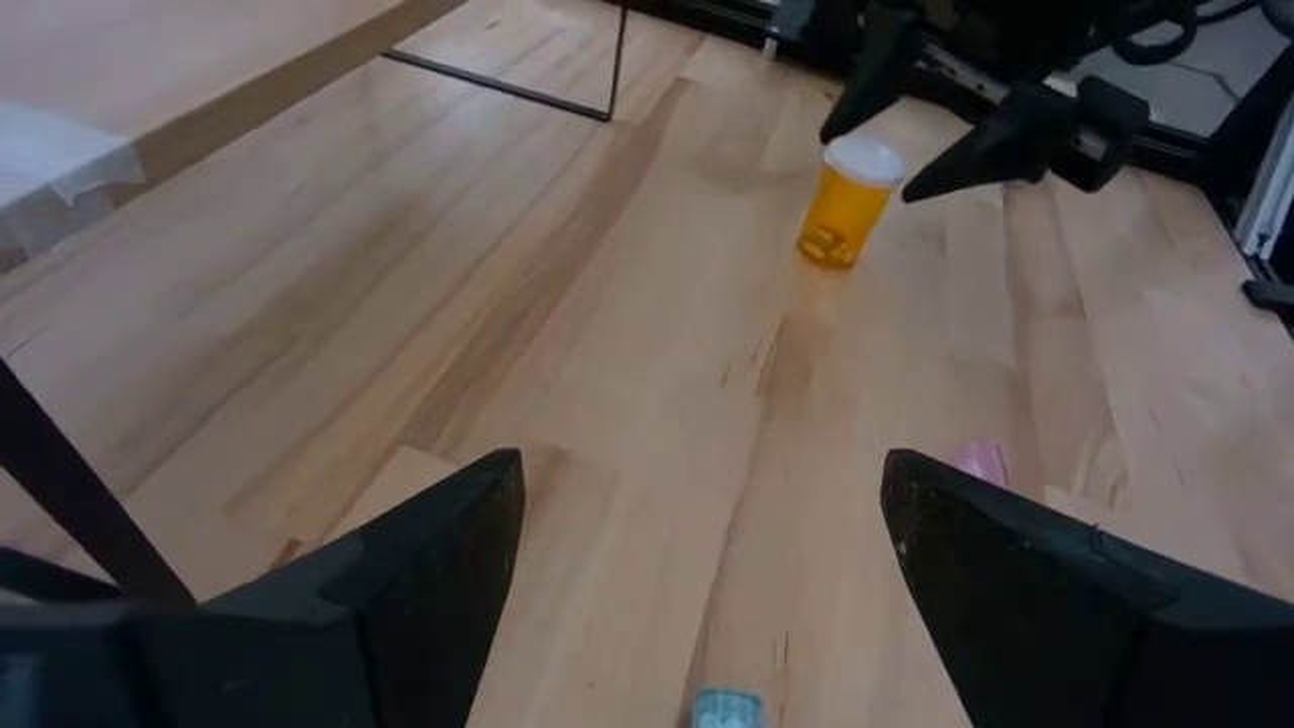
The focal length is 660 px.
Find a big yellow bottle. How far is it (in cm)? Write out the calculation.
Position in the image: (860, 162)
Opposite edges: (815, 261), (876, 140)
Span in pixels = √((876 - 815)² + (261 - 140)²) = 136 px
Actual span ≈ 7.7 cm
Distance from the camera = focal length · actual span / span in pixels = 660 · 7.7 / 136 = 37.4 cm
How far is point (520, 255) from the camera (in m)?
0.360
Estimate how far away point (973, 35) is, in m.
0.355
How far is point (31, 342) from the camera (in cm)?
26.6
